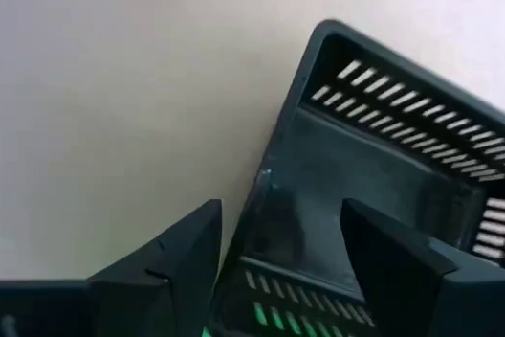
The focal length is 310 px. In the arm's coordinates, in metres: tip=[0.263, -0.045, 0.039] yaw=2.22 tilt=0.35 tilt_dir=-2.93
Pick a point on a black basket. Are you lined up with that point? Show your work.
Black basket: pixel (415, 193)
Spot straight below the gripper: (267, 198)
Gap right in the image ≈ 0.087 m
Gap up in the image ≈ 0.001 m
Image right, in the arm's axes = (cos(yaw), sin(yaw)) = (cos(2.22), sin(2.22)) = (-0.605, 0.797)
Image up, in the arm's axes = (-sin(yaw), cos(yaw)) = (-0.797, -0.605)
Move = gap right * image right + gap up * image up = 0.087 * (-0.605, 0.797) + 0.001 * (-0.797, -0.605) = (-0.053, 0.069) m
New position = tip + move = (0.263, -0.045) + (-0.053, 0.069) = (0.210, 0.024) m
Distance to move = sqrt((-0.053)^2 + 0.069^2) = 0.087 m
Lined up (within 0.02 m)? 0.087 >= 0.02, so no
